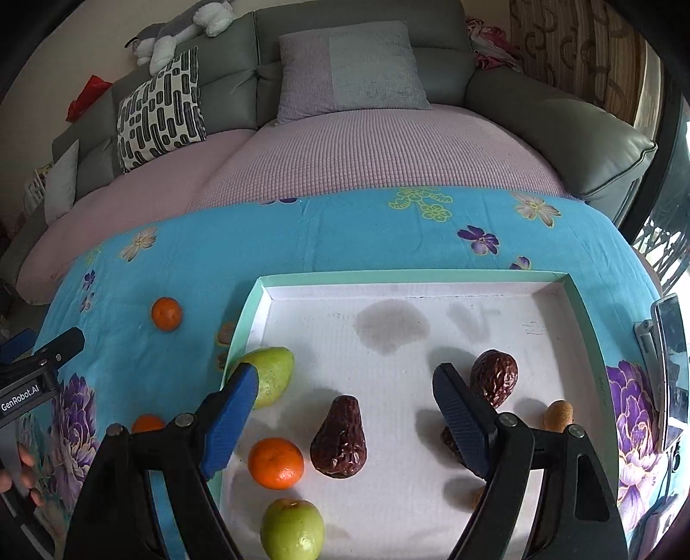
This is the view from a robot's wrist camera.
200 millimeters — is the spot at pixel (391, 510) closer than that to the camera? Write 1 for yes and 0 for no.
1
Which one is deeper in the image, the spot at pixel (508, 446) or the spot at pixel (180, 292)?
spot at pixel (180, 292)
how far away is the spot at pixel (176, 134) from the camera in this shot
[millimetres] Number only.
587
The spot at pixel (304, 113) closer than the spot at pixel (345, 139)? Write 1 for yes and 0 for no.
0
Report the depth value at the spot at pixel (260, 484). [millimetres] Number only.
126
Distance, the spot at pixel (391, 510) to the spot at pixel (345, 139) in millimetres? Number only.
522
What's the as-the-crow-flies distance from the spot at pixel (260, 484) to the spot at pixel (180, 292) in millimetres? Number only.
226
